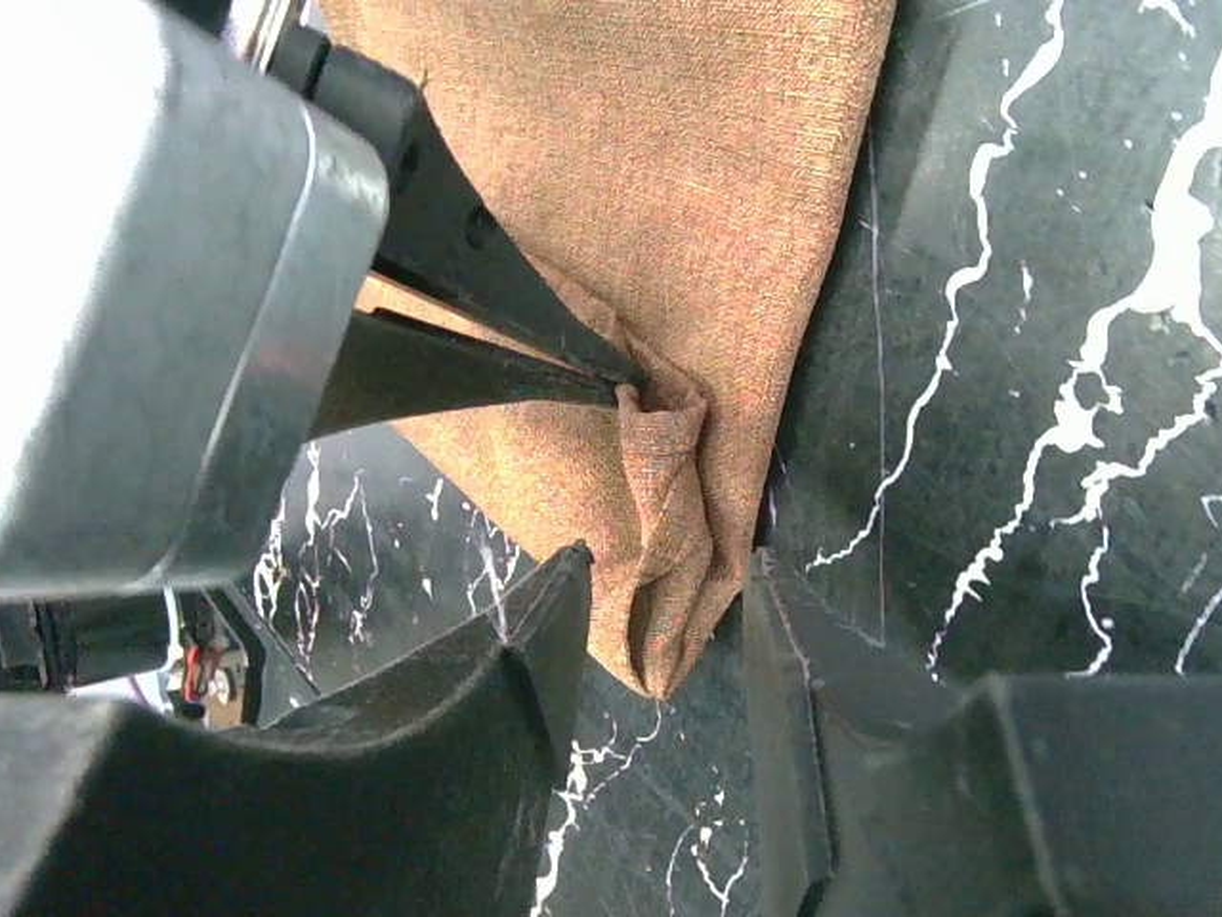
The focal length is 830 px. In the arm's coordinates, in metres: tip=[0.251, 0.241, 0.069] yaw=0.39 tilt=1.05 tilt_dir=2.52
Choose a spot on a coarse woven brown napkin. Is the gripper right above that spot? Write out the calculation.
Coarse woven brown napkin: pixel (653, 119)
Going straight down, the gripper lands at: (833, 532)
Offset right in the image ~ -0.044 m
Offset up in the image ~ 0.101 m
Image right, in the arm's axes = (cos(yaw), sin(yaw)) = (cos(0.39), sin(0.39)) = (0.925, 0.380)
Image up, in the arm's axes = (-sin(yaw), cos(yaw)) = (-0.380, 0.925)
Move = offset right * image right + offset up * image up = -0.044 * (0.925, 0.380) + 0.101 * (-0.380, 0.925) = (-0.079, 0.077) m
Goal = tip + move = (0.251, 0.241) + (-0.079, 0.077) = (0.172, 0.318) m
Distance to move = sqrt((-0.079)**2 + 0.077**2) = 0.110 m
Lined up (within 0.02 m)? 0.110 >= 0.02, so no
